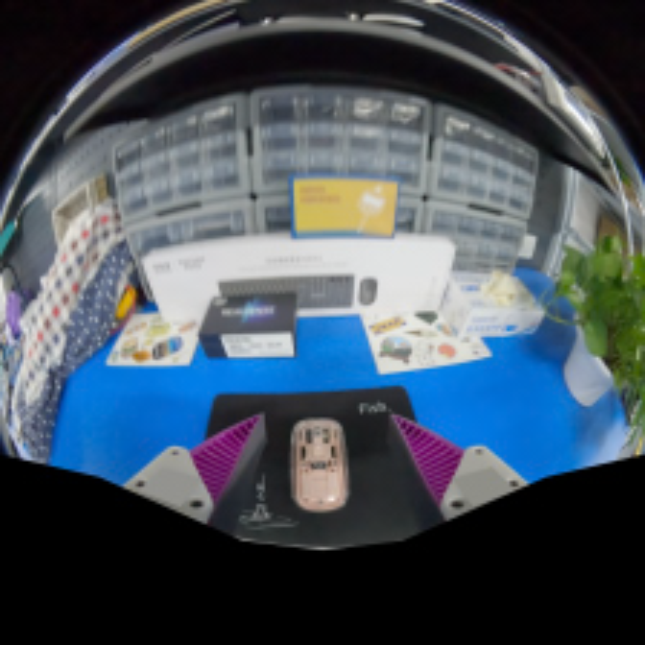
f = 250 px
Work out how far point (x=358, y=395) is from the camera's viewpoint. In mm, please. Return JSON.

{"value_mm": 316}

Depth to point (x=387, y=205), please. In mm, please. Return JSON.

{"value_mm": 325}

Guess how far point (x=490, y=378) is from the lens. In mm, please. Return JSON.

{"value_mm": 324}

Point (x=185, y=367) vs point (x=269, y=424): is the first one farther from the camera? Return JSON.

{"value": true}

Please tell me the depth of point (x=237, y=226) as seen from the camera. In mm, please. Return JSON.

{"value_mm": 392}

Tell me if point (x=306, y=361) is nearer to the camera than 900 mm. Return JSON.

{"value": true}

